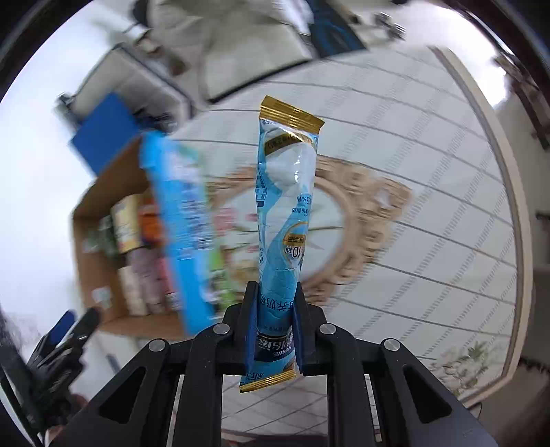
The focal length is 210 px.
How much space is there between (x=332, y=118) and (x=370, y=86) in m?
0.081

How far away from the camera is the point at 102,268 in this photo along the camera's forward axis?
34.6cm

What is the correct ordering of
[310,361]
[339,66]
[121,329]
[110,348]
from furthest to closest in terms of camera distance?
[110,348] → [121,329] → [339,66] → [310,361]

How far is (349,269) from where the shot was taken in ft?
0.784

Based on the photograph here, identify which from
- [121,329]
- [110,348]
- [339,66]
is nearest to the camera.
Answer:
[339,66]

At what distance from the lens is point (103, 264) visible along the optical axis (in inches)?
13.82

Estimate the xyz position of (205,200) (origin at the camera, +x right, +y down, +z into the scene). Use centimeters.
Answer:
(-8.9, -4.3, 26.7)

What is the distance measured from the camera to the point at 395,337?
22.0 centimetres

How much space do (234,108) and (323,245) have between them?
0.238 metres

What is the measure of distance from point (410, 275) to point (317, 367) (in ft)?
0.705

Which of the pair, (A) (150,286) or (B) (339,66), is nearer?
(B) (339,66)

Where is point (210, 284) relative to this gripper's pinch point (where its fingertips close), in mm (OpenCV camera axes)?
(-72, 20, 95)

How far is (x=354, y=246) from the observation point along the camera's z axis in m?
0.236

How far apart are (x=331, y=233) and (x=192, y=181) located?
18.1 cm

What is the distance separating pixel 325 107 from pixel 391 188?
0.137 meters

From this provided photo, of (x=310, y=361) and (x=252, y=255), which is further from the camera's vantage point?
(x=252, y=255)

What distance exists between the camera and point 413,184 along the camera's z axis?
0.211m

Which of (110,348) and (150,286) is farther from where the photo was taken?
(110,348)

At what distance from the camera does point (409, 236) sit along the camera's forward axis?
0.216 metres

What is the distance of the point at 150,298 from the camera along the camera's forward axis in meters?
0.285

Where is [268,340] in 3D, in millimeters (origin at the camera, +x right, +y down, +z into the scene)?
(-3, 56, 100)

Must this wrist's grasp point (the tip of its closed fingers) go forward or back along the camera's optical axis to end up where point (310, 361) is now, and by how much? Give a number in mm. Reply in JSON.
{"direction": "back", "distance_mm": 66}

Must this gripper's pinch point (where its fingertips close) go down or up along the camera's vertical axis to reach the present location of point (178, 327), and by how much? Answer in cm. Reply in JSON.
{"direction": "down", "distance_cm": 8.4}

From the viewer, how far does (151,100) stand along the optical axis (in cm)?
60.1

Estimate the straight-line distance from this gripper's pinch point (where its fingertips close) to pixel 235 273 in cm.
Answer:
16.2

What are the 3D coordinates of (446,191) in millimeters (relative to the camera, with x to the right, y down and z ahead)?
(217, -53, 196)
